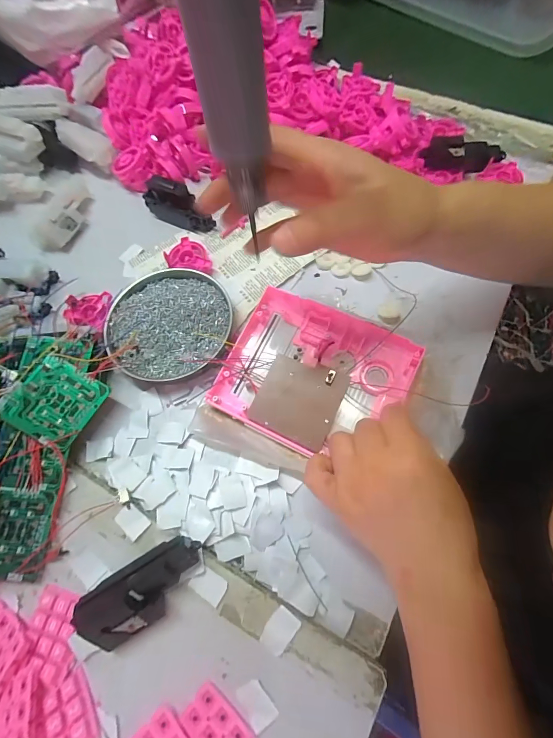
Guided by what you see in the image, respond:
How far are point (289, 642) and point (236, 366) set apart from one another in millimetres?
227

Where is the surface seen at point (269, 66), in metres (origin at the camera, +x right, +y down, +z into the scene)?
(-0.010, -0.406, 0.463)

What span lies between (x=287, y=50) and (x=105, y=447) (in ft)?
1.80

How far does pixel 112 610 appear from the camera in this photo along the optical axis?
256 mm

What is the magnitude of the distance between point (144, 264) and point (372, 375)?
0.31 metres

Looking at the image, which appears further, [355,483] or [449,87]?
[449,87]

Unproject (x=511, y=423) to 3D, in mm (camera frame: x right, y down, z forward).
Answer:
(269, 62, 395)

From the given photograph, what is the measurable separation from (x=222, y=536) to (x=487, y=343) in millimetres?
331

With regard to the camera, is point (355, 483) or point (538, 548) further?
point (538, 548)

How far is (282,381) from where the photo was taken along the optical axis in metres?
0.32

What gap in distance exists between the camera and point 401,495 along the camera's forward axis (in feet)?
0.70

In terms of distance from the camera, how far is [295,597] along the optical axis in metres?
0.29

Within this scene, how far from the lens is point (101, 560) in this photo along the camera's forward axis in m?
0.30

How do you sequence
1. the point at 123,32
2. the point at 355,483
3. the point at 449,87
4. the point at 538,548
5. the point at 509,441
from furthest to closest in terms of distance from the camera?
the point at 449,87 > the point at 123,32 > the point at 509,441 > the point at 538,548 > the point at 355,483

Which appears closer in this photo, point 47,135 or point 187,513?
point 187,513

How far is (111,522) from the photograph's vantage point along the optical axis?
308 millimetres

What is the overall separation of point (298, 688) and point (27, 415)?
321 millimetres

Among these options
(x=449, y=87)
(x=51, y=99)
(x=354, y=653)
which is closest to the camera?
(x=354, y=653)

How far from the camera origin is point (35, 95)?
1.523 ft

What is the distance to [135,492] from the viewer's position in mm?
320

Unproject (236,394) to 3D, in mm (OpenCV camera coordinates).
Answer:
(-38, 24, 328)

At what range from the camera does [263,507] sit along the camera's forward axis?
31.1 cm

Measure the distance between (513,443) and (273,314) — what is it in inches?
12.05
